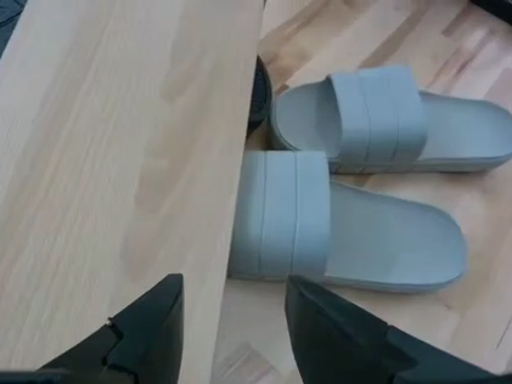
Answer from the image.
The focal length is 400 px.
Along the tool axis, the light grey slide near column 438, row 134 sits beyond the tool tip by 27.4 cm.
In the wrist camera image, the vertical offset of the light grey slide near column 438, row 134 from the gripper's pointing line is 0.9 cm up.
